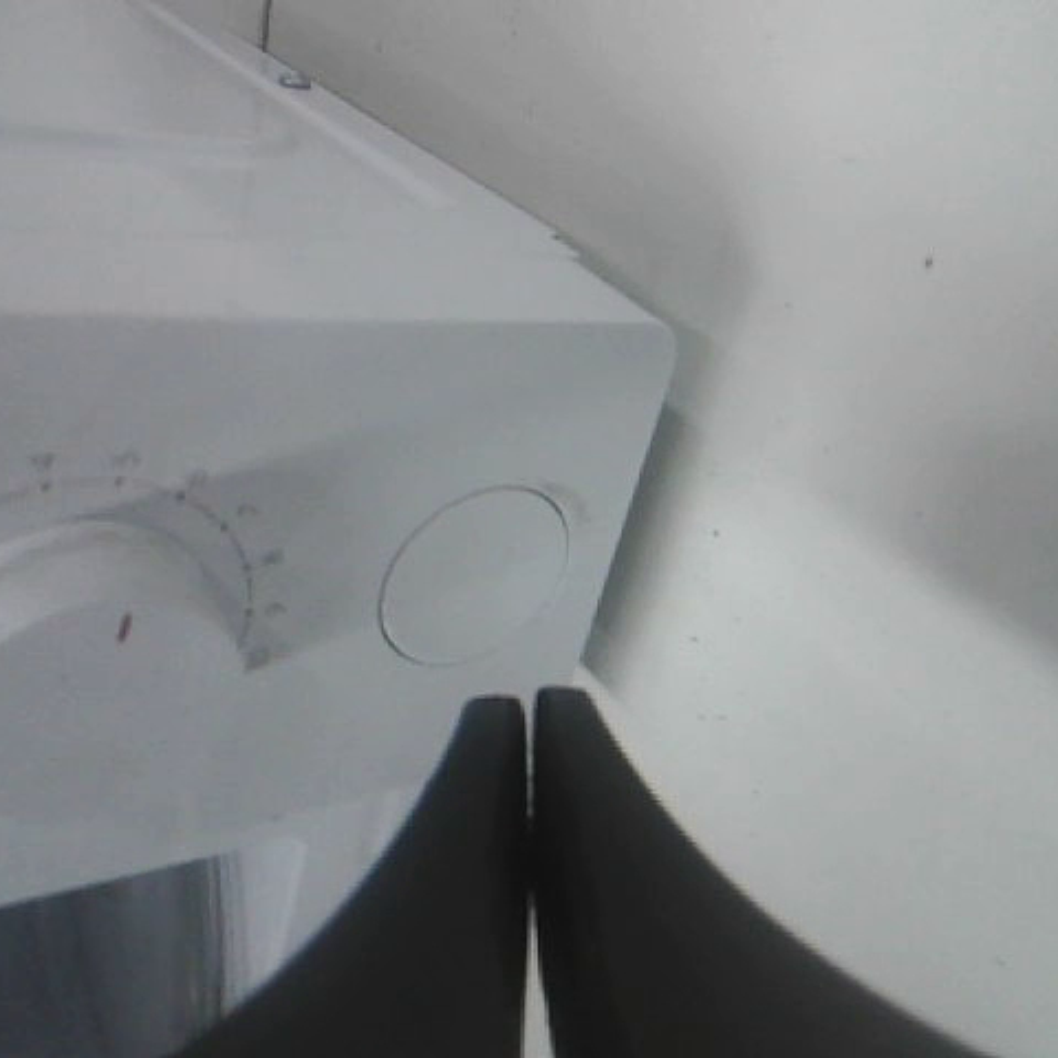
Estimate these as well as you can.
1. What's the button's width, in mm? Digits only.
35
